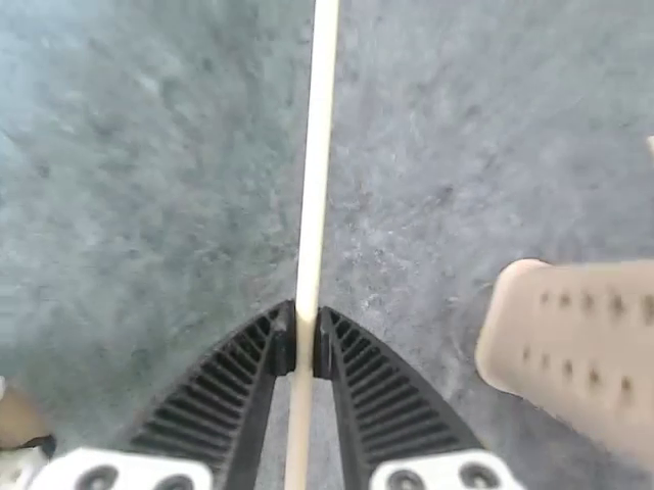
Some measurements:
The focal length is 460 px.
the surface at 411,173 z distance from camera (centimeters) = 23.6
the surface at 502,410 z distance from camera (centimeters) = 24.0
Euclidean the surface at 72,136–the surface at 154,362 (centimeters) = 11.8
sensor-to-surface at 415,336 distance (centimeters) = 23.7
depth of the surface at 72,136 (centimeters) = 22.4
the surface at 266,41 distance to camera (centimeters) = 22.9
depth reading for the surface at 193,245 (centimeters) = 22.9
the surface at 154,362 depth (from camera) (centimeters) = 22.9
